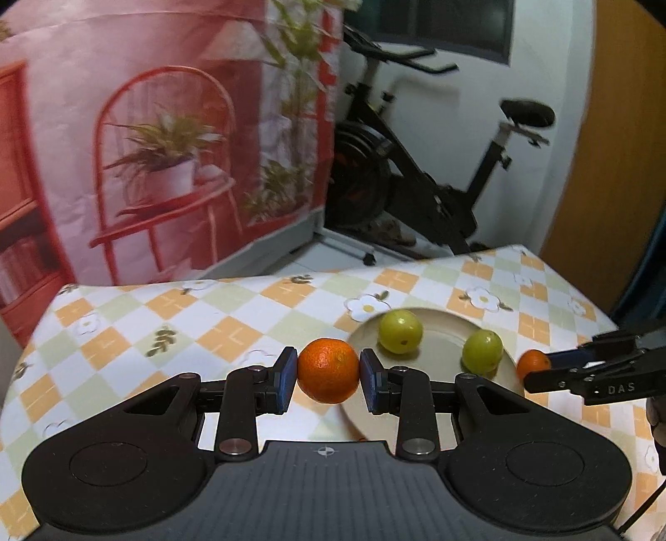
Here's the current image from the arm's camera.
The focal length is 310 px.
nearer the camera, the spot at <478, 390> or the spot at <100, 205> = spot at <478, 390>
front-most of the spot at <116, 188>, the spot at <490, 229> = spot at <116, 188>
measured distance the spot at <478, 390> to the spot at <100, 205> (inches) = 29
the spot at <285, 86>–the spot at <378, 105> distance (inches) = 18
